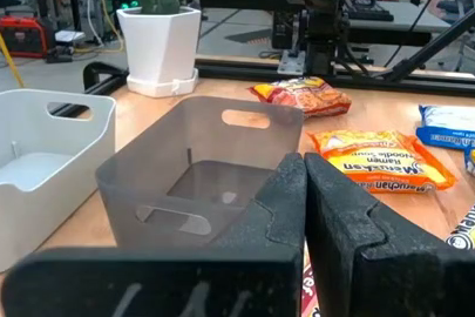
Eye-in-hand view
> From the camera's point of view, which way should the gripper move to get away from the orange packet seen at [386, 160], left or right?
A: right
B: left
B
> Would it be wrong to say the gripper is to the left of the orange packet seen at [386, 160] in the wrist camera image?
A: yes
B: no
B
